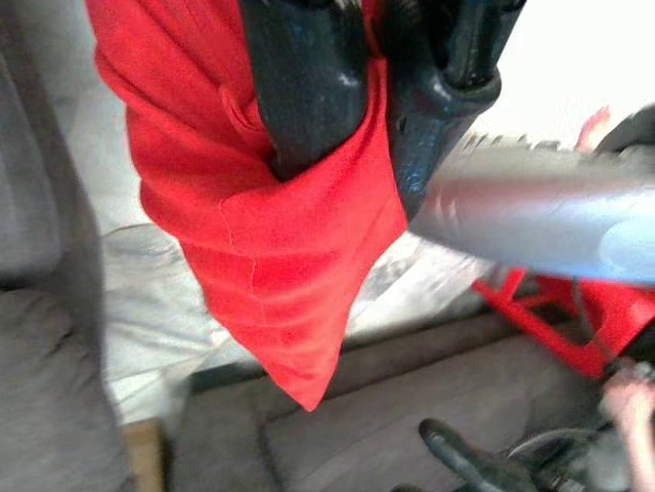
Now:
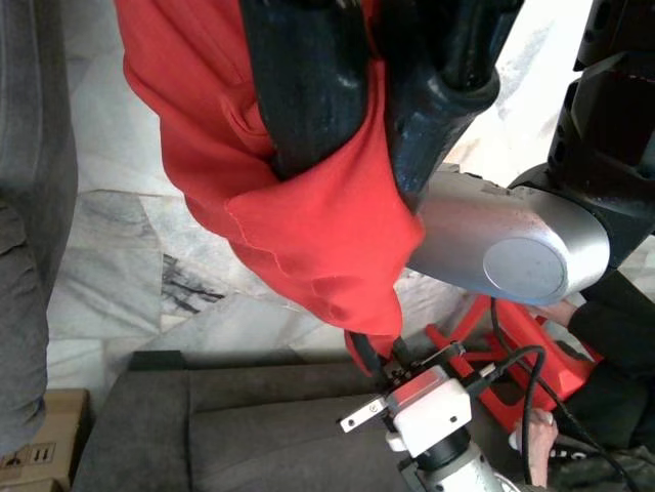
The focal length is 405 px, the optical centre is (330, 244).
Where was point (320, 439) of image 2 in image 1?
[397, 421]
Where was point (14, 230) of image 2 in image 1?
[57, 319]
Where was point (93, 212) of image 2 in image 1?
[120, 252]
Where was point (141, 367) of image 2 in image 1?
[204, 388]
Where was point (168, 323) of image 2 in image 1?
[218, 339]
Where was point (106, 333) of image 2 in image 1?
[162, 362]
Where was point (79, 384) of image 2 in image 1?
[149, 415]
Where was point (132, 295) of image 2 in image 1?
[178, 322]
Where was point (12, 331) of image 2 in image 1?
[85, 426]
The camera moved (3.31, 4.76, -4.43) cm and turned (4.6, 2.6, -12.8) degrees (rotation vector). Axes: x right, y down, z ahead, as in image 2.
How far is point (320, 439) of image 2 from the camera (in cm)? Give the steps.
Same point in image 1: (397, 421)
Lens distortion: small
Without the rotation = (397, 421) rotated by (-4.6, -2.6, 12.8) degrees = (335, 469)
Parallax in y = 469 - 439 = 30 px
Pixels from centre = 469 - 244 = 225 px
Depth = (focal length * move down - pixels from centre * move ahead) / parallax = (405 * 4.76 - 225 * (-4.43)) / 30 = (1927.8 - (-996.75)) / 30 = 2924.55 / 30 = 97.5 cm
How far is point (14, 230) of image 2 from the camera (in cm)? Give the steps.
Same point in image 1: (57, 319)
Lens distortion: small
Without the rotation = (57, 319) rotated by (-4.6, -2.6, 12.8) degrees = (12, 288)
Parallax in y = 288 - 230 = 58 px
Pixels from centre = 288 - 244 = 44 px
Depth = (focal length * move down - pixels from centre * move ahead) / parallax = (405 * 4.76 - 44 * (-4.43)) / 58 = (1927.8 - (-194.92)) / 58 = 2122.72 / 58 = 36.6 cm
